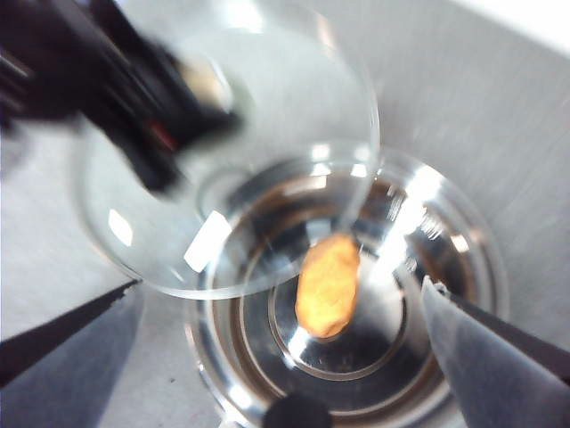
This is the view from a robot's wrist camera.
1. So how far away from us is the point at pixel (329, 283) in this picture in mm? Reply in plain English.
Roughly 330mm.
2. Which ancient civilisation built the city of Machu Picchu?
Machu Picchu was built by the Inca civilisation in the fifteenth century.
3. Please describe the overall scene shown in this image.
A shiny, round metal vessel containing an orange, oblong item rests on a grey surface. A clear, round, lid-like object is positioned partly over it, with a blurred dark object at the upper left. Parts of a gripper are visible along the edges of the view.
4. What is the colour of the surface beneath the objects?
Grey
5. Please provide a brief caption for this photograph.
Metal bowl beneath a transparent round object
